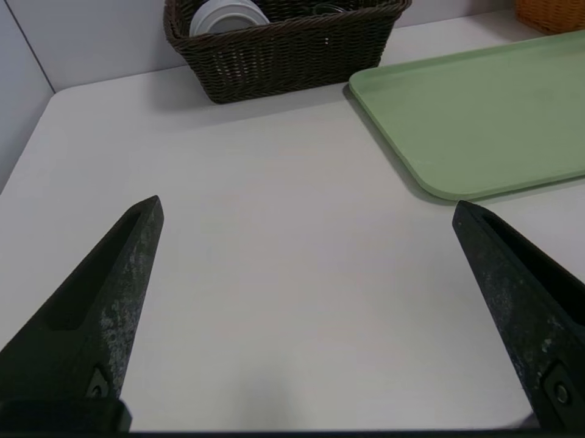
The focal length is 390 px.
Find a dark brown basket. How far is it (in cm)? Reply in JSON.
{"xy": [290, 58], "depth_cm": 48.0}
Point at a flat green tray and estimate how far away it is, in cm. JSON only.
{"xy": [498, 103], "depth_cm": 44.1}
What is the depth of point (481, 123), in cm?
41.8
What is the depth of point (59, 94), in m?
0.62
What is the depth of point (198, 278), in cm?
31.3
